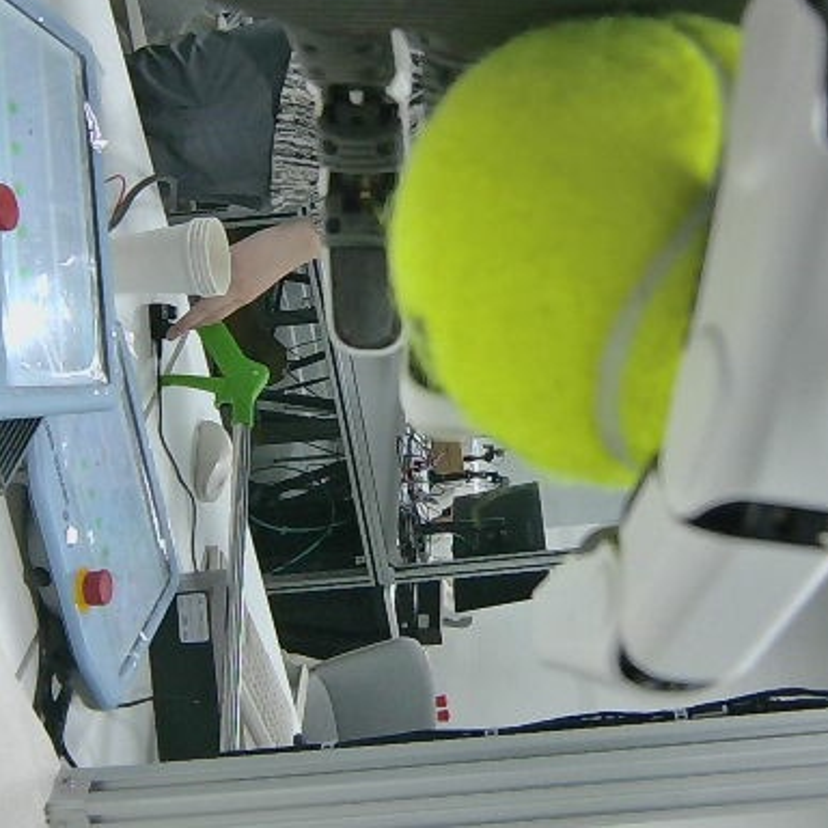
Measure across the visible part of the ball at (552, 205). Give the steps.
Physical span ≈ 4.7 cm
Edges: (500, 442), (593, 20)
Span in the image = √((593 - 500)² + (442 - 20)²) = 432 px
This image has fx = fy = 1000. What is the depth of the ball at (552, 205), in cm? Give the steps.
Depth = focal length · physical span / span in the image = 1000 · 4.7 / 432 = 10.9 cm
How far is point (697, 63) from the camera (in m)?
0.098
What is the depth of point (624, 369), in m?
0.103
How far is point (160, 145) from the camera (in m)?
1.150
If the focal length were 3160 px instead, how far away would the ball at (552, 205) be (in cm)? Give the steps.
Depth = focal length · physical span / span in the image = 3160 · 4.7 / 432 = 34.4 cm
